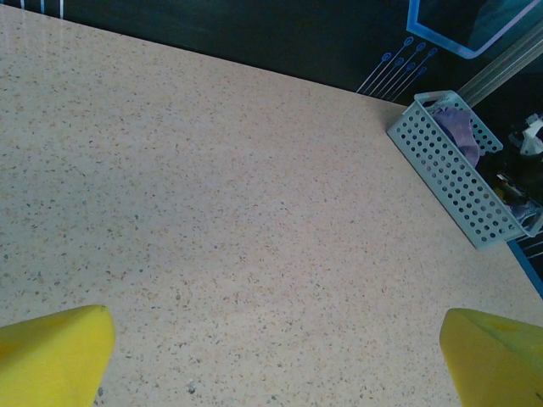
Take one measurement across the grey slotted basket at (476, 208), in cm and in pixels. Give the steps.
Real size ~ 27.2 cm
Edges: (415, 100), (519, 236)
Size in the image = sqrt((519 - 415)**2 + (236 - 100)**2) = 171 px
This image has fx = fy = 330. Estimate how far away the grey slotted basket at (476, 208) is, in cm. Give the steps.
Depth = focal length * real size / size in the image = 330 * 27.2 / 171 = 52.5 cm
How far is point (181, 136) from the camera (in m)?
0.38
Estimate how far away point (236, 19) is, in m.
0.46
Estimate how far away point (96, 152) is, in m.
0.32
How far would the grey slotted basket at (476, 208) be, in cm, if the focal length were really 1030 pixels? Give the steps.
Depth = focal length * real size / size in the image = 1030 * 27.2 / 171 = 163.8 cm
